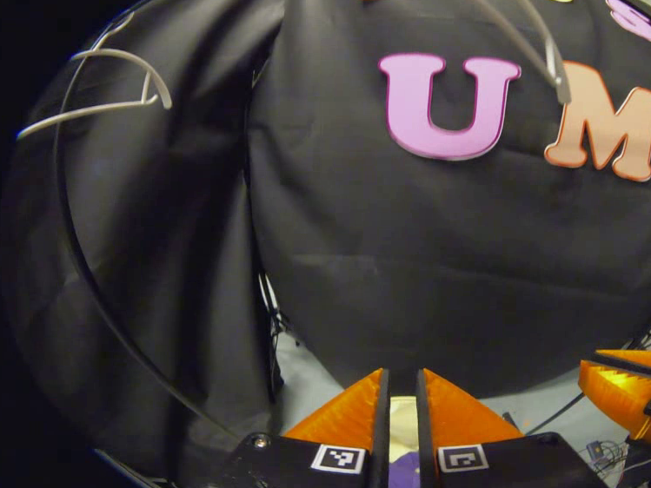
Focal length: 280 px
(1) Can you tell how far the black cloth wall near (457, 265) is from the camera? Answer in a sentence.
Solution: The camera sees the black cloth wall near (457, 265) at a depth of 60 cm.
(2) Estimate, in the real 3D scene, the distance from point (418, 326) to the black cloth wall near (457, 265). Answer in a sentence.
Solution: The distance separating point (418, 326) and the black cloth wall near (457, 265) is roughly 22 cm.
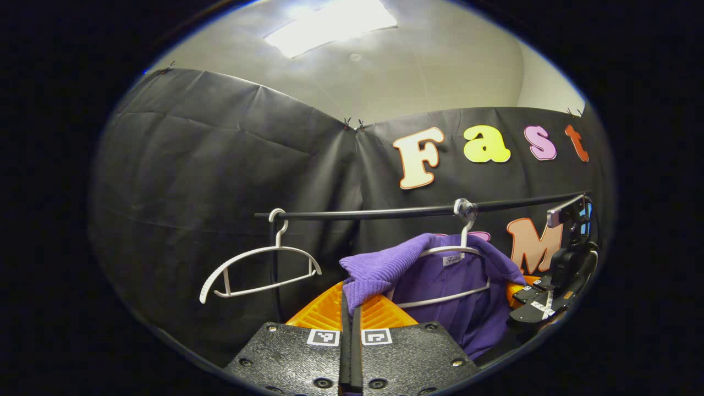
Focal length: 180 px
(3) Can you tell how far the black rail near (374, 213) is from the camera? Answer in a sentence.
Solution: The camera sees the black rail near (374, 213) at a depth of 28 cm.
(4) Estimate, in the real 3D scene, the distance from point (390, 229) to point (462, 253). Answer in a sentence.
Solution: The distance separating point (390, 229) and point (462, 253) is roughly 58 cm.
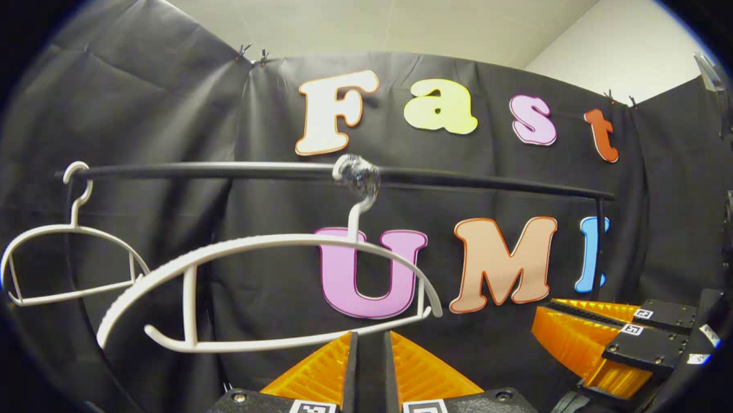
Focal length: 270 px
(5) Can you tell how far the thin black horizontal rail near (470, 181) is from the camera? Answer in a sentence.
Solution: The camera sees the thin black horizontal rail near (470, 181) at a depth of 26 cm.
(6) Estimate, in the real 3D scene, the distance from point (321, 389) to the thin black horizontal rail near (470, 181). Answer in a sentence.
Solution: The distance separating point (321, 389) and the thin black horizontal rail near (470, 181) is roughly 25 cm.
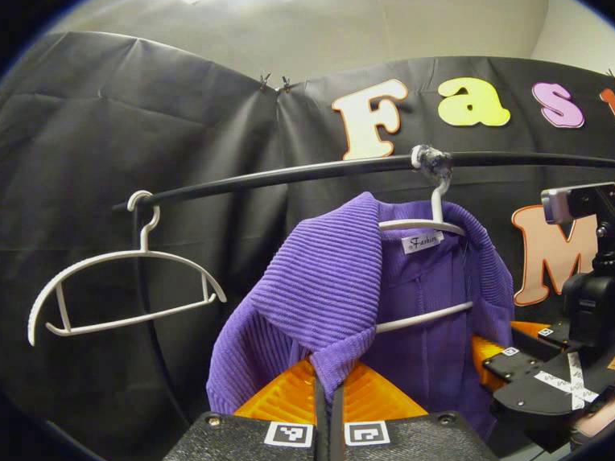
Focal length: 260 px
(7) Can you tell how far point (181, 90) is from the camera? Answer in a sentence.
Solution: The camera sees point (181, 90) at a depth of 60 cm.
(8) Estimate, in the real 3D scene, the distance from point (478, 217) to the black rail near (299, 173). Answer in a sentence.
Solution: The distance separating point (478, 217) and the black rail near (299, 173) is roughly 52 cm.
